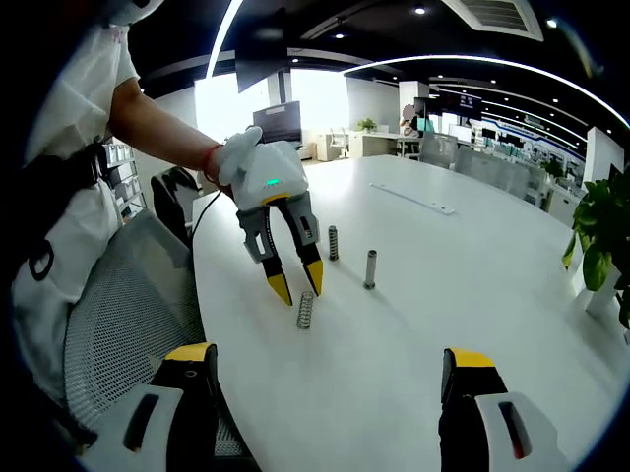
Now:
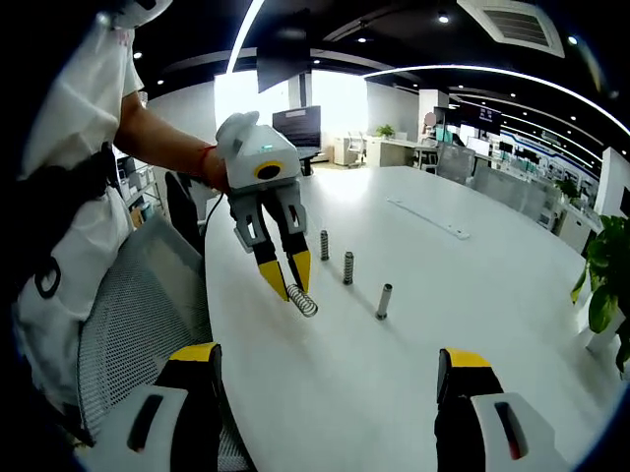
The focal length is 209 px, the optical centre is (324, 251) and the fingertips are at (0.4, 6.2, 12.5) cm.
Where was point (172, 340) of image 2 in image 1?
[163, 334]
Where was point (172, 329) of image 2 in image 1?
[163, 324]
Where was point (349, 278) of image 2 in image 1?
[335, 253]
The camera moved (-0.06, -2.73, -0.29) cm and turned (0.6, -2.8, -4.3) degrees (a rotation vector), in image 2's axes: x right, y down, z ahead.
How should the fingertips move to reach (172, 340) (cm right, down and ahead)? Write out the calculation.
Match in image 1: (163, 334)
Lens distortion: too large to triangulate
Depth by eye: about 20.8 cm
Right of the camera: about -20.4 cm
Down from the camera: about 12.0 cm
From the fingertips = (right, down, depth) - fingertips = (-20.4, 12.0, 20.8) - (0.4, 6.2, 12.5) = (-20.8, 5.8, 8.3) cm
Between the fingers? no
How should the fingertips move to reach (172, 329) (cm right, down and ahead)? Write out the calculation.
Match in image 1: (163, 324)
Lens distortion: too large to triangulate
Depth by eye: about 22.3 cm
Right of the camera: about -21.4 cm
Down from the camera: about 11.1 cm
From the fingertips = (right, down, depth) - fingertips = (-21.4, 11.1, 22.3) - (0.4, 6.2, 12.5) = (-21.8, 4.9, 9.8) cm
Between the fingers? no
